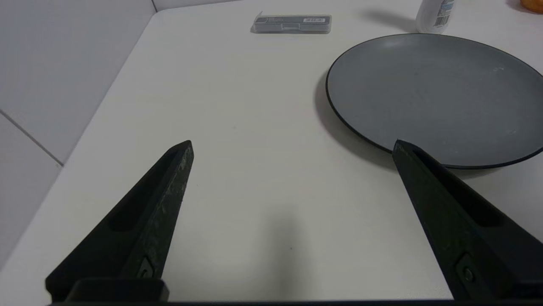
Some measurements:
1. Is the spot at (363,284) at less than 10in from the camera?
yep
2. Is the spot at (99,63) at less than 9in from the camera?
nope
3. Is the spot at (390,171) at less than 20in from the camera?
yep
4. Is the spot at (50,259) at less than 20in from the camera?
yep
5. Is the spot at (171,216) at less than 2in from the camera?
nope
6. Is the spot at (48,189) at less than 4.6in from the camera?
nope
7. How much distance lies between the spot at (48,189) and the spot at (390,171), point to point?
13.9in
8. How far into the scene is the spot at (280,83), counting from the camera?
14.3in
